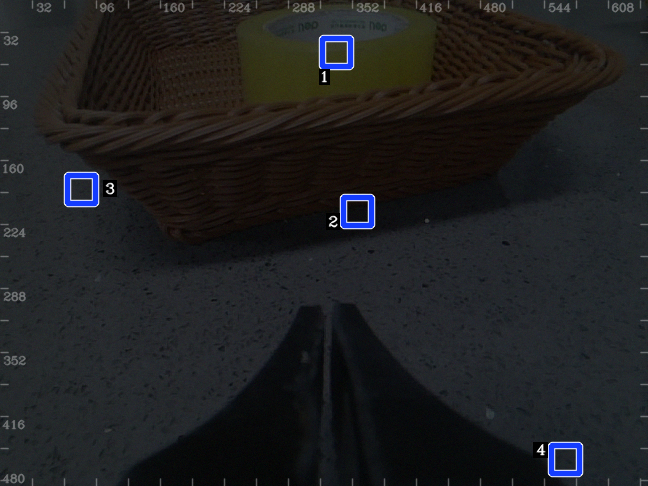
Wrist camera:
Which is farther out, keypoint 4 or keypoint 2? Keypoint 2.
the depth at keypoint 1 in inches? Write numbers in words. Nine inches.
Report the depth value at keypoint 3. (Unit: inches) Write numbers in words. Ten inches.
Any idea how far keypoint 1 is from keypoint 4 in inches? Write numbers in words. Seven inches.
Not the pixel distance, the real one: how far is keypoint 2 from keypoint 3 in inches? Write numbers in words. Six inches.
